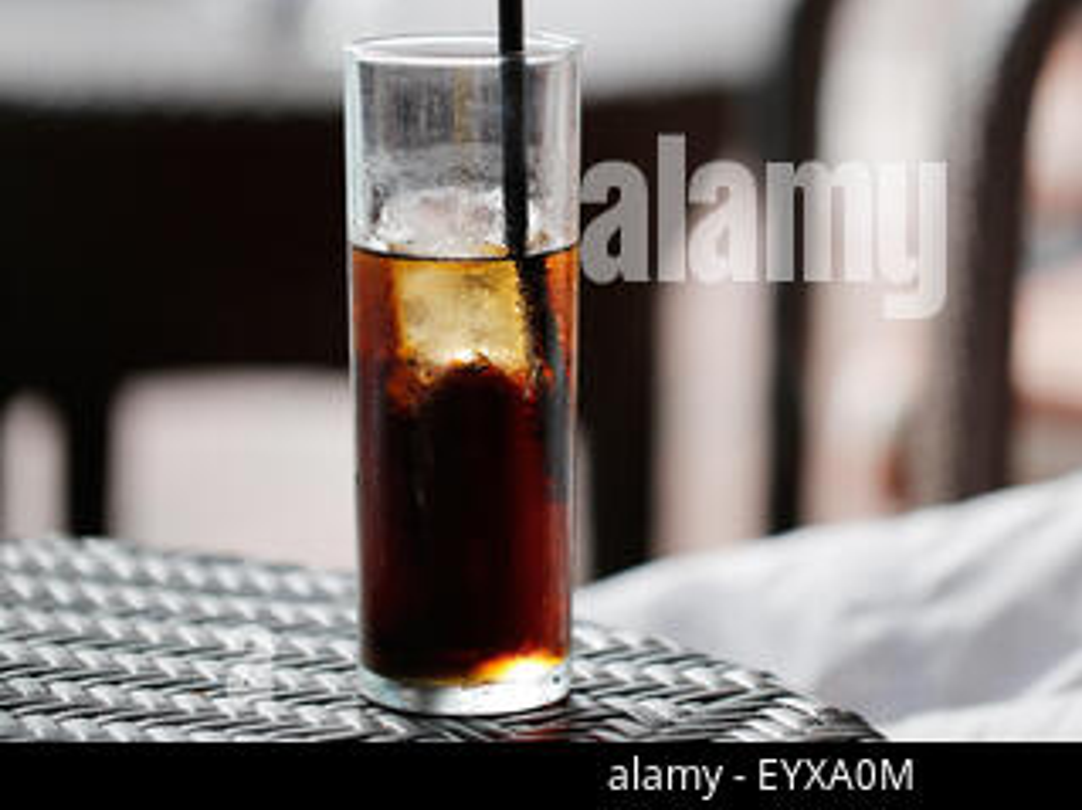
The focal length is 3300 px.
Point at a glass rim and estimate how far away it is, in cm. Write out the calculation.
Pixel: (459, 49)
Endpoints: (347, 49), (581, 49)
Apparent size = 581 - 347 = 234 px
True size ≈ 5.9 cm
Depth = focal length × true size / apparent size = 3300 × 5.9 / 234 = 83.2 cm
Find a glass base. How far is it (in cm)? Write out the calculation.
Pixel: (473, 693)
Endpoints: (364, 696), (568, 689)
Apparent size = √((568 - 364)² + (696 - 689)²) = 204 px
True size ≈ 5.0 cm
Depth = focal length × true size / apparent size = 3300 × 5.0 / 204 = 80.9 cm
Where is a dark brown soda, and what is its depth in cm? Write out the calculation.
Pixel: (462, 462)
Endpoints: (462, 262), (462, 682)
Apparent size = 682 - 262 = 420 px
True size ≈ 10.4 cm
Depth = focal length × true size / apparent size = 3300 × 10.4 / 420 = 81.7 cm
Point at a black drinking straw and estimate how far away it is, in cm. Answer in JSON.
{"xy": [517, 79], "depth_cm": 80.8}
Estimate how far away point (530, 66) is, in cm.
80.8
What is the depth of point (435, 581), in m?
0.81
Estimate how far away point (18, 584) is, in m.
0.89
